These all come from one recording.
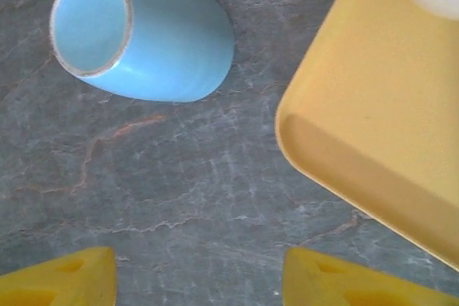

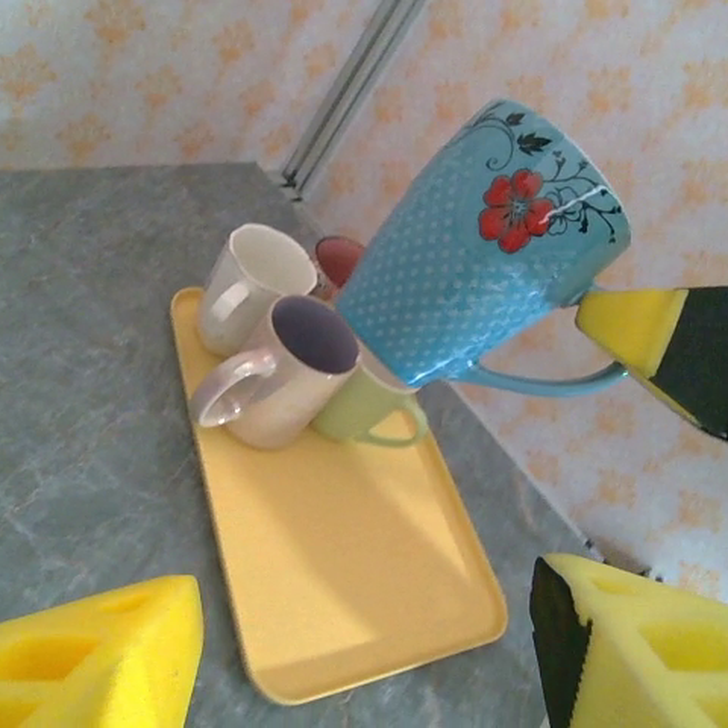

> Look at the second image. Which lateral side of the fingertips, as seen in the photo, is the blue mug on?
right
